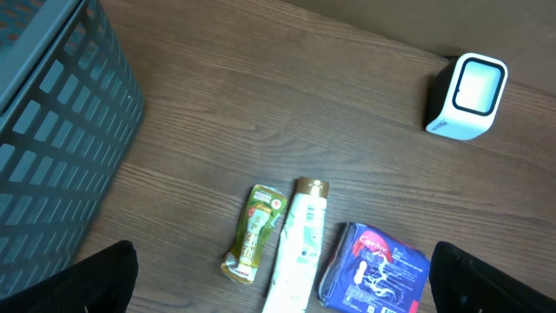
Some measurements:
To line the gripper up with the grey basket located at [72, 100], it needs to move 18.7 cm to the left.
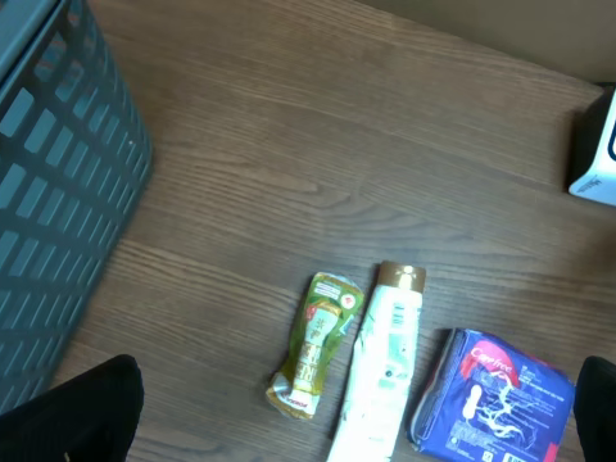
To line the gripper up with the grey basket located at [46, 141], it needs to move 18.6 cm to the left.
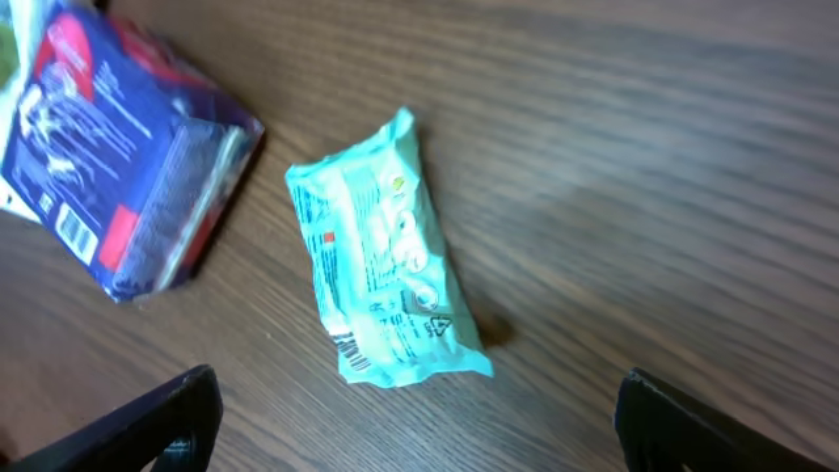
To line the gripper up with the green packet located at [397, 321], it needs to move 0.8 cm to the left.
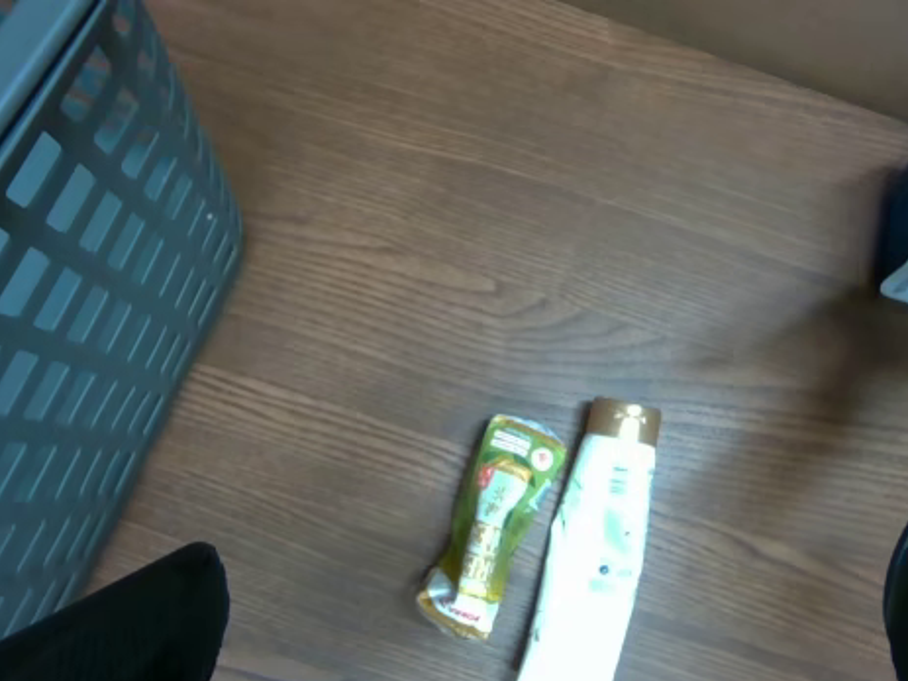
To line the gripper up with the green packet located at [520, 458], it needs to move 1.7 cm to the left.
